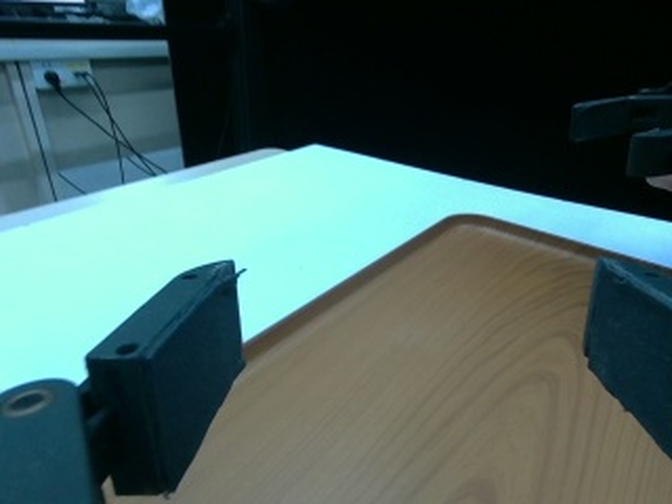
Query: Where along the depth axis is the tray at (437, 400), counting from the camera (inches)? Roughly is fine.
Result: 9 inches from the camera.
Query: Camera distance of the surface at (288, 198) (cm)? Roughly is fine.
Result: It's roughly 52 centimeters from the lens.
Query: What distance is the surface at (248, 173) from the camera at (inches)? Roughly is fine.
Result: The camera is 23 inches from the surface at (248, 173).
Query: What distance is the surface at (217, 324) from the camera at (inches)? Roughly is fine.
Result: It's roughly 3 inches from the lens.
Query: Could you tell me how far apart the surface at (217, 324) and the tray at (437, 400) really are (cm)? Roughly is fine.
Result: Close to 19 centimeters.
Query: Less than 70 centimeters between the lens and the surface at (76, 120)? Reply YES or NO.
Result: NO
